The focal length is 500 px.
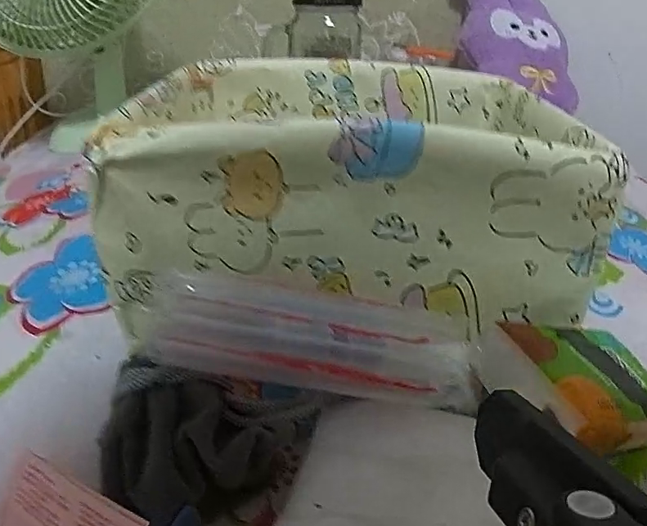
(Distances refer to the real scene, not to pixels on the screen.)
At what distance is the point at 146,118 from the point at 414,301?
13.7cm

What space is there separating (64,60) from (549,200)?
2.149 ft

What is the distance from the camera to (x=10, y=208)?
363 millimetres

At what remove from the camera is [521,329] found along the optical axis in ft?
0.539

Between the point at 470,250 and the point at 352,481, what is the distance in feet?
0.304

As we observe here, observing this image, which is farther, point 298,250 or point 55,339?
point 55,339

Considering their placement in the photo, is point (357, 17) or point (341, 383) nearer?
point (341, 383)

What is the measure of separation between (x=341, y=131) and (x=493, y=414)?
9.6cm

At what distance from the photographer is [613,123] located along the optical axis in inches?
26.38

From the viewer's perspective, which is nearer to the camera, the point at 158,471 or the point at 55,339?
the point at 158,471

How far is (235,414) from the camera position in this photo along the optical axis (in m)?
0.150

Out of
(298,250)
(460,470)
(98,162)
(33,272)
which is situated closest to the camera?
(460,470)

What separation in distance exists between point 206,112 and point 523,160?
0.634 feet

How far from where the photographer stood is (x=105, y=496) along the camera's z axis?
12.9 cm

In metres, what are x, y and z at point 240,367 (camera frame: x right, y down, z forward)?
(-0.024, 0.029, 0.139)

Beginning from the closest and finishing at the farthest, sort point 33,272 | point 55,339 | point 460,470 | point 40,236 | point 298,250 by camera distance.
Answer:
point 460,470 < point 298,250 < point 55,339 < point 33,272 < point 40,236

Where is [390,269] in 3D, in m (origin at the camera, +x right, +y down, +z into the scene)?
(0.024, 0.002, 0.181)

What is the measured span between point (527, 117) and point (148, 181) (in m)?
0.189

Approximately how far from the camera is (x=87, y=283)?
259mm

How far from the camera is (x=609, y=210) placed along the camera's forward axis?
166 mm

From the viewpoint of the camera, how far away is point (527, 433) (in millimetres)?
83

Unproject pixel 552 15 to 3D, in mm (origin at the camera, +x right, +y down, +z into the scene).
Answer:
(297, -360, 590)

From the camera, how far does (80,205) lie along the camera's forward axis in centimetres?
35.3
